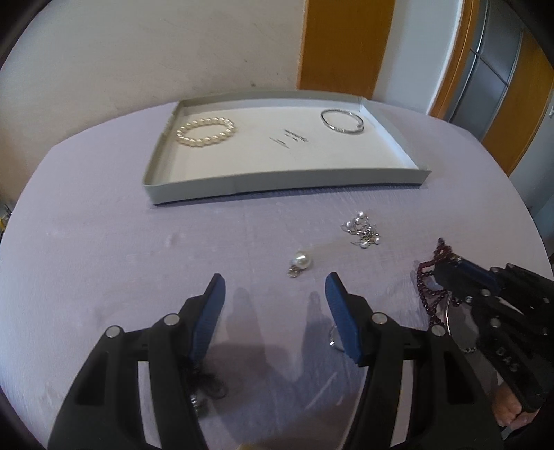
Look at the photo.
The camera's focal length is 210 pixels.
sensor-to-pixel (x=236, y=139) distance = 23cm
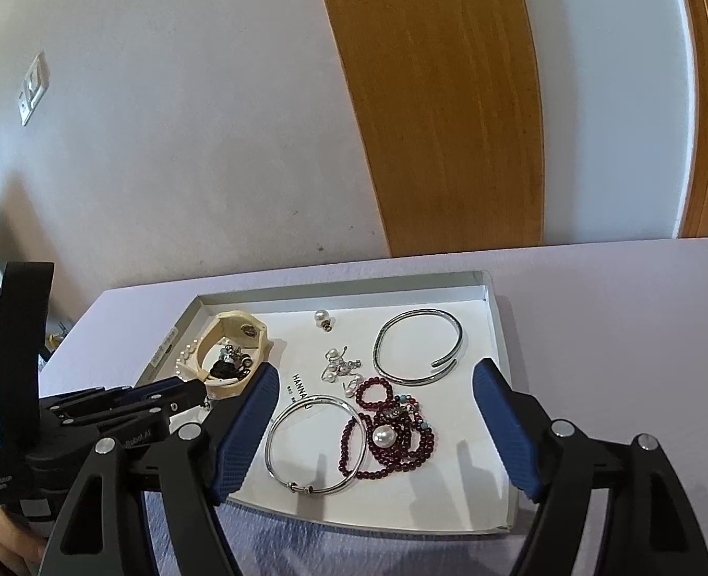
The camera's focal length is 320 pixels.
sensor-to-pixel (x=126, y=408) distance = 13cm
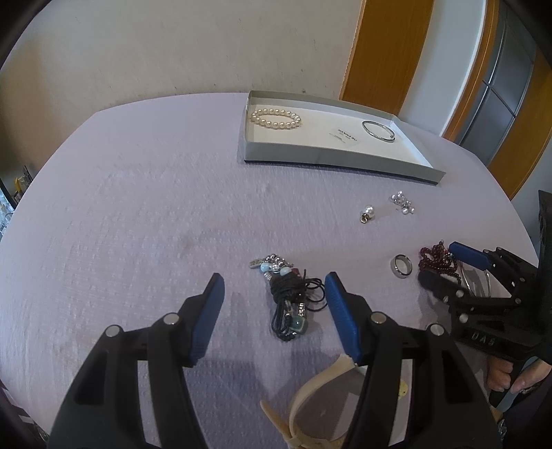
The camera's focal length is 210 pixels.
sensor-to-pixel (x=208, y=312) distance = 9cm
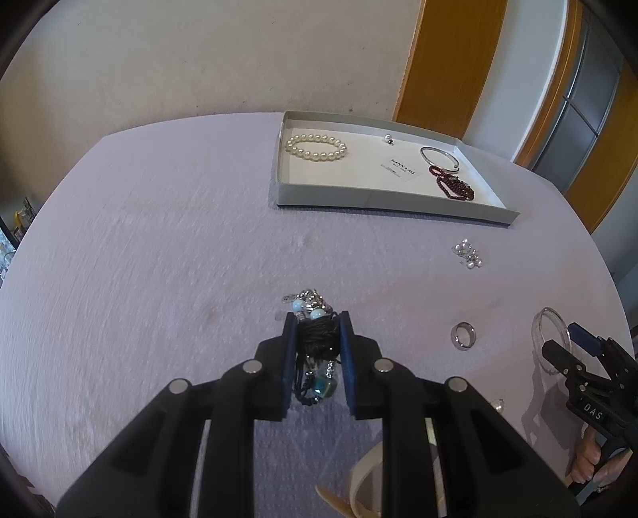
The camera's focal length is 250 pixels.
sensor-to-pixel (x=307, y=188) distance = 20cm
